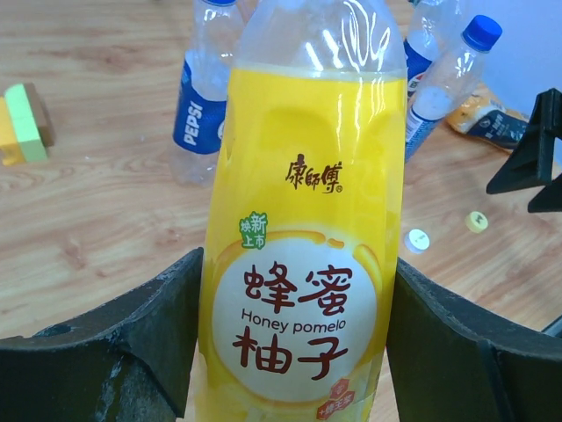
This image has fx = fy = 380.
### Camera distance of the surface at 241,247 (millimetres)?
97 mm or so.

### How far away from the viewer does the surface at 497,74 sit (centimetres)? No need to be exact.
Estimated at 81 cm.

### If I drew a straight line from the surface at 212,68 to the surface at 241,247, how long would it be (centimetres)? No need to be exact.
I'd say 25 cm.

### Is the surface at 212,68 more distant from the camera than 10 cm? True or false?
True.

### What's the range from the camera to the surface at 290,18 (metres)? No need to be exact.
0.09 m from the camera.

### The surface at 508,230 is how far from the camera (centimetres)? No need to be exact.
About 54 cm from the camera.

